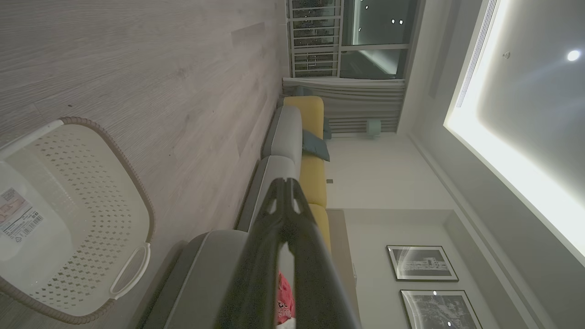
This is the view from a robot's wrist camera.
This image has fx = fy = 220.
[request] Is the separation between the basket seen at 68,219 and the camera under 0.3 m? (Y/N)
[reply] N
[request] I want to know how far point 369,167 is from the camera. No need to be exact.
[reply] ~3.6 m
[request] How far away does point 400,116 sit from the point where this was shot? No need to be exact.
[reply] ~4.3 m
[request] Does point 494,206 lie farther from the camera than point 245,188? (Y/N)
[reply] Y
[request] Compute the norm of the vector from the basket seen at 68,219 to point 400,116. No need to be exact.
[reply] ~4.8 m
